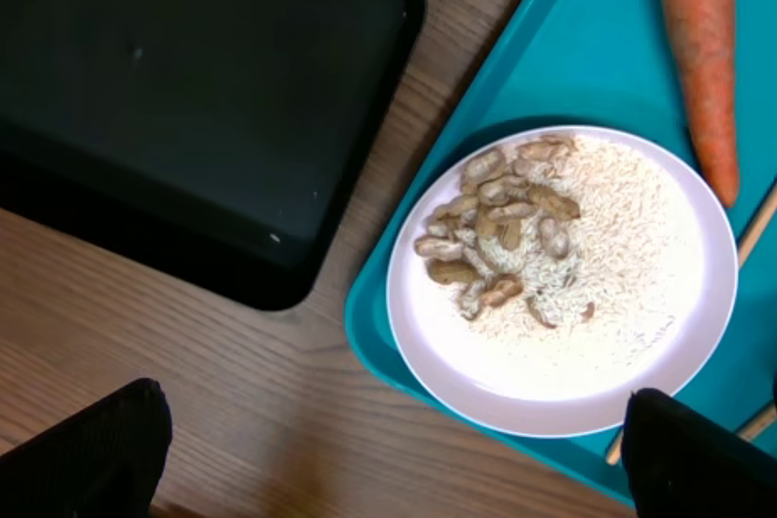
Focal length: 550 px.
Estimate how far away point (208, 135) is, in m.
0.296
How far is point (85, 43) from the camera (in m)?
0.283
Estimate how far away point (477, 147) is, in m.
0.289
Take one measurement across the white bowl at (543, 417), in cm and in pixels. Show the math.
Real span ≈ 18.3 cm
Edges: (410, 366), (712, 193)
Span in pixels = √((712 - 410)² + (366 - 193)²) = 348 px
